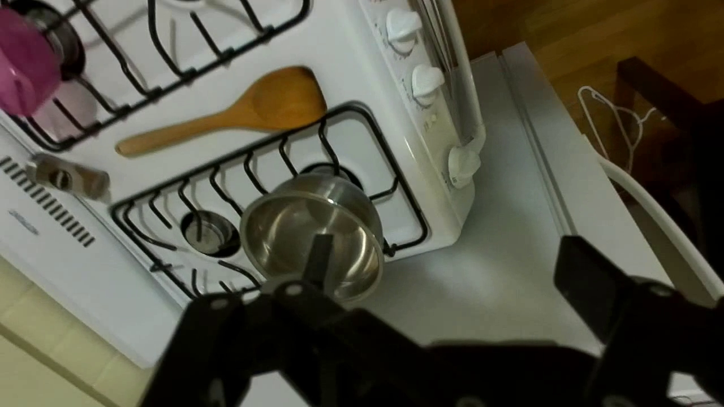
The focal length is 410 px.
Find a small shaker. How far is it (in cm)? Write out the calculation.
Location: (68, 175)
Edge pixels: (64, 191), (74, 162)
Size in pixels = √((74 − 64)² + (191 − 162)²) = 31 px
Actual size ≈ 4.3 cm
Depth = focal length × actual size / size in pixels = 410 × 4.3 / 31 = 56.9 cm
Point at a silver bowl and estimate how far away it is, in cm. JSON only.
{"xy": [288, 229], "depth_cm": 54.2}
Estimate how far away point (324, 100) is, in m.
0.48
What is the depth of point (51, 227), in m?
0.61
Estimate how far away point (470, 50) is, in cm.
132.6
